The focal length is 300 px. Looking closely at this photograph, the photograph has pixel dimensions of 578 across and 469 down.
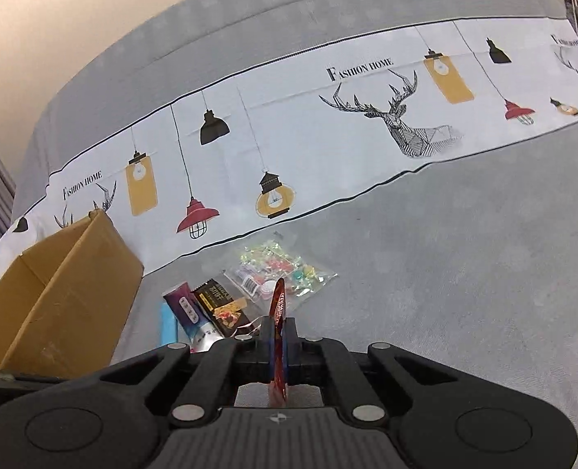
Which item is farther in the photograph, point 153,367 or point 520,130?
point 520,130

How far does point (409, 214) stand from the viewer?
343mm

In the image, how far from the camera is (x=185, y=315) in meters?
0.333

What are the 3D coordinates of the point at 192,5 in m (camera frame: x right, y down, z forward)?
(-0.206, -0.513, 0.512)

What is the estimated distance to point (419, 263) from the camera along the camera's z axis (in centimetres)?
28.2

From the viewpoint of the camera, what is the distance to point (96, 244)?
0.372 m

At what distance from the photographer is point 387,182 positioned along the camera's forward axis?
408mm

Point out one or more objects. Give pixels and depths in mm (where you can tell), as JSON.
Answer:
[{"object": "patterned white cloth", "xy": [323, 134], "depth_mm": 477}, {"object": "red coffee pouch", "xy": [278, 305]}]

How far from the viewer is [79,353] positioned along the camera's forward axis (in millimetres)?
279

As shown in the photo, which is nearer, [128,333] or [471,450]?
[471,450]

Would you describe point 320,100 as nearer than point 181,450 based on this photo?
No

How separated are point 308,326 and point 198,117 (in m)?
0.432

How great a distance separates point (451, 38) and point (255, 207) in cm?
52.7

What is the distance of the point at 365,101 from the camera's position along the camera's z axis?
48.4 cm

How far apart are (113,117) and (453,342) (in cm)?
70.2

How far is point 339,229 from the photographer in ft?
1.219

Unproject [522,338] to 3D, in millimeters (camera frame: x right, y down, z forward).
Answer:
(185, 78, 178)

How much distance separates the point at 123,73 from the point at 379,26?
0.553m
